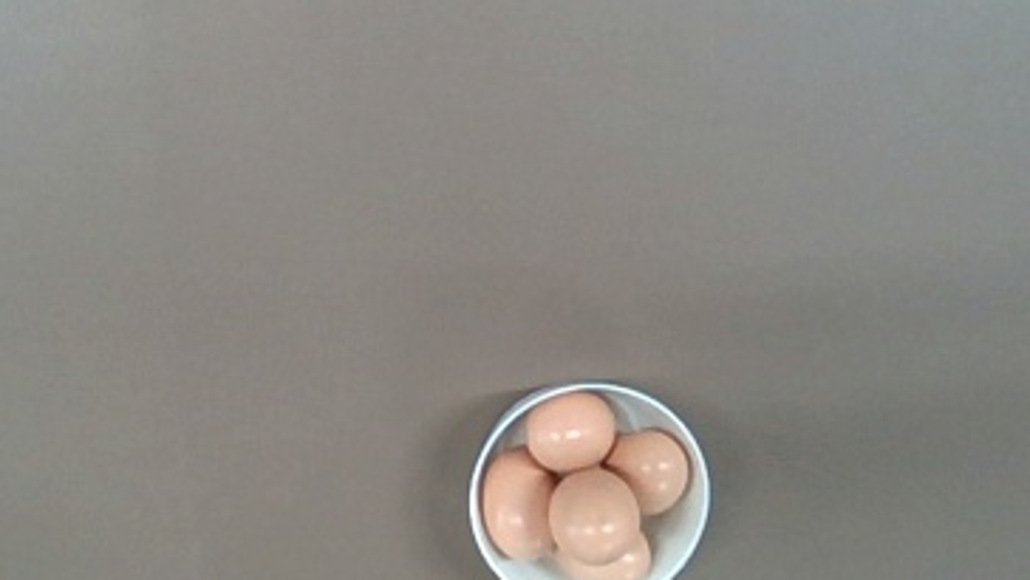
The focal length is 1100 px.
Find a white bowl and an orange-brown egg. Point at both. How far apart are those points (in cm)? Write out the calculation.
White bowl: at (674, 530), depth ≈ 55.0 cm
Orange-brown egg: at (516, 488), depth ≈ 54.1 cm
Difference across the image ≈ 8.5 cm
Depth difference = 55.0 − 54.1 = 0.9 cm
Distance = √(difference across the image² + depth difference²) = √(8.5² + 0.9²) = 8.5 cm
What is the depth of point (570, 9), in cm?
55.2
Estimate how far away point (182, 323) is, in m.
0.571
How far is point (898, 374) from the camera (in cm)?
57.9
